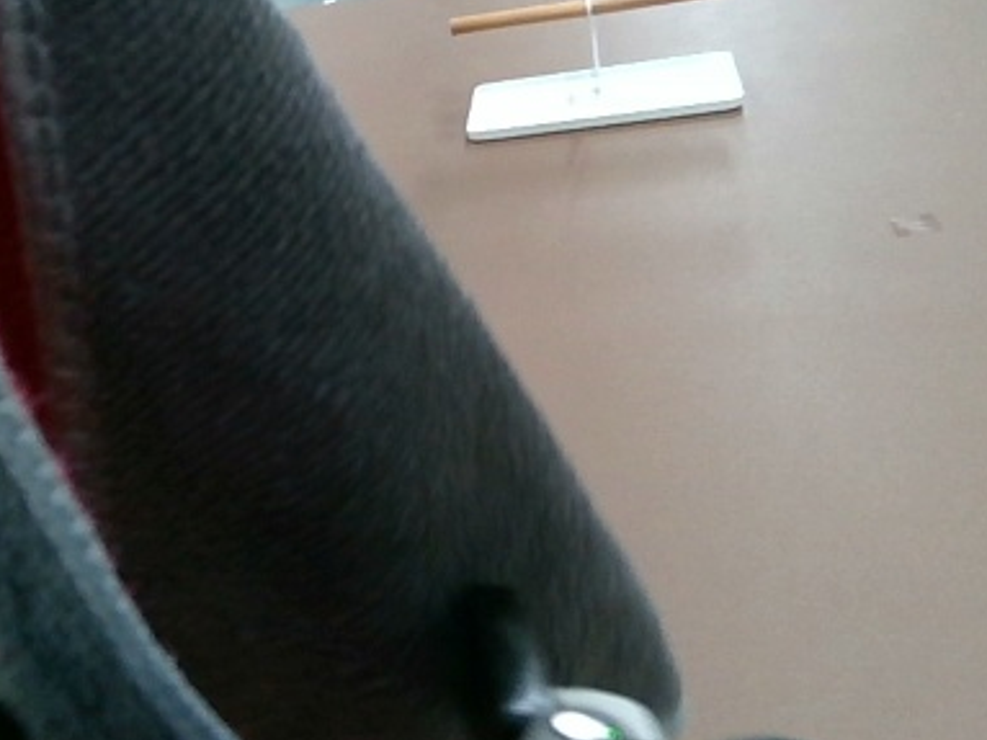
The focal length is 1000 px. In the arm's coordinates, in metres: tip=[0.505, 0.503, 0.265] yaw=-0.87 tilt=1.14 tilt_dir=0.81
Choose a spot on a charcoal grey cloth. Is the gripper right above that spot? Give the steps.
Charcoal grey cloth: pixel (305, 444)
Going straight down, the gripper lands at: (283, 630)
Gap right in the picture ~ 0.017 m
Gap up in the picture ~ -0.011 m, ignoring height (the point only appears above the landing spot because of the viewpoint)
Picture right, in the arm's axes = (cos(yaw), sin(yaw)) = (cos(-0.87), sin(-0.87)) = (0.645, -0.764)
Picture up, in the arm's axes = (-sin(yaw), cos(yaw)) = (0.764, 0.645)
Move = gap right * picture right + gap up * picture up = 0.017 * (0.645, -0.764) + (-0.011) * (0.764, 0.645) = (0.003, -0.020) m
Goal = tip + move = (0.505, 0.503) + (0.003, -0.020) = (0.508, 0.483) m
Length of the move = sqrt(0.003**2 + (-0.020)**2) = 0.02022 m
Lined up (within 0.02 m)? 0.02022 >= 0.02, so no
